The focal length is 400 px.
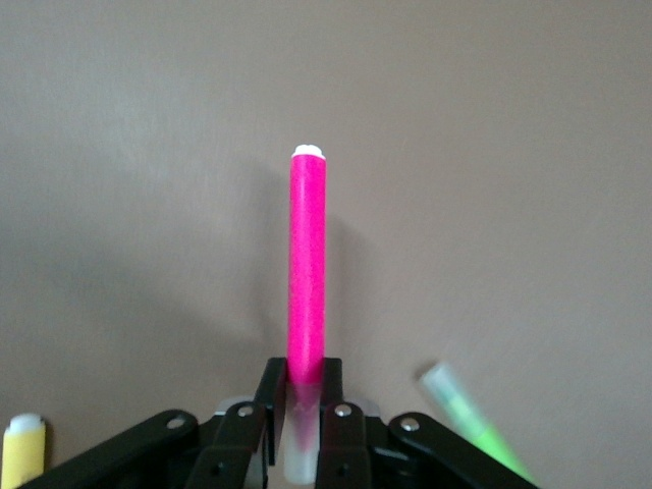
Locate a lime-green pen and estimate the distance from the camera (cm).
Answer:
[474,418], 19.4 cm

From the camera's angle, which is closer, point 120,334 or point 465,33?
point 120,334

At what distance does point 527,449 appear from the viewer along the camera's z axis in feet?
0.639

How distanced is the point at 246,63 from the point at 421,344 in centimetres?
19.1

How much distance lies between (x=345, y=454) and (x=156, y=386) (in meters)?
0.144

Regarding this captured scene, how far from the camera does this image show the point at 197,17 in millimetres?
241

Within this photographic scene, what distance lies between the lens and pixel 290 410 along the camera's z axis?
0.151 metres

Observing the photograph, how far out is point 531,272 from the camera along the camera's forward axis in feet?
0.695

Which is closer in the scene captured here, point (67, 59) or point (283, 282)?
point (283, 282)

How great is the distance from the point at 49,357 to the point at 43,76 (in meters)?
0.163

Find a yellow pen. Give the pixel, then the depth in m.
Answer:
(22, 453), 0.183 m

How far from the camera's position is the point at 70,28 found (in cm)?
23.9

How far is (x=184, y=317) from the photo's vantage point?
207 mm

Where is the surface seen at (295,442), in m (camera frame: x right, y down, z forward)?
(-0.013, 0.074, 0.149)

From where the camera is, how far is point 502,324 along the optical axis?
207mm

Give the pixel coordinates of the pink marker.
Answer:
(307,265)

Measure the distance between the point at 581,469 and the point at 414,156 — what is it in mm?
181

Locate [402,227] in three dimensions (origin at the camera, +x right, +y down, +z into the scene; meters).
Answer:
(0.040, -0.012, 0.217)

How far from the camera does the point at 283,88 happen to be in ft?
0.763
